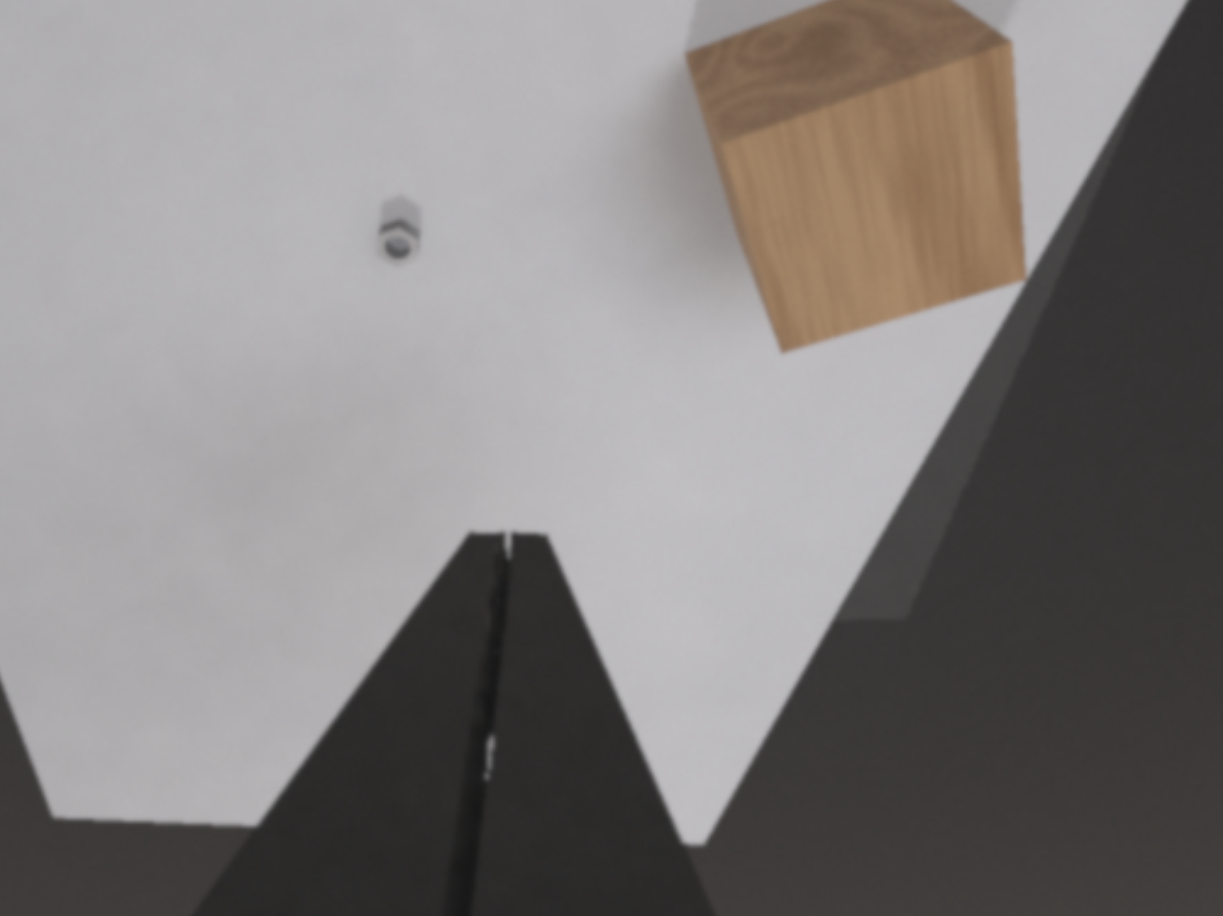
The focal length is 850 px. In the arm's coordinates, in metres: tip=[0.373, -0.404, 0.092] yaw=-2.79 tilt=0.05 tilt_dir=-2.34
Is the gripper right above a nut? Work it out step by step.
Nut: at (391, 250)
Spot straight below the gripper: (521, 246)
Error right in the image ~ -0.032 m
Error up in the image ~ 0.000 m
Image right, in the arm's axes = (cos(yaw), sin(yaw)) = (cos(-2.79), sin(-2.79)) = (-0.939, -0.344)
Image up, in the arm's axes = (-sin(yaw), cos(yaw)) = (0.344, -0.939)
Move = error right * image right + error up * image up = -0.032 * (-0.939, -0.344) + 0.000 * (0.344, -0.939) = (0.030, 0.011) m
Goal = tip + move = (0.373, -0.404) + (0.030, 0.011) = (0.403, -0.393) m
Distance to move = sqrt(0.030**2 + 0.011**2) = 0.032 m
Lined up (within 0.02 m)? 0.032 >= 0.02, so no
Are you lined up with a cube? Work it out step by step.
Cube: at (867, 157)
Spot straight below the gripper: (521, 246)
Error right in the image ~ 0.063 m
Error up in the image ~ 0.046 m
Image right, in the arm's axes = (cos(yaw), sin(yaw)) = (cos(-2.79), sin(-2.79)) = (-0.939, -0.344)
Image up, in the arm's axes = (-sin(yaw), cos(yaw)) = (0.344, -0.939)
Move = error right * image right + error up * image up = 0.063 * (-0.939, -0.344) + 0.046 * (0.344, -0.939) = (-0.043, -0.065) m
Goal = tip + move = (0.373, -0.404) + (-0.043, -0.065) = (0.330, -0.469) m
Distance to move = sqrt((-0.043)**2 + (-0.065)**2) = 0.078 m
Lined up (within 0.02 m)? 0.078 >= 0.02, so no
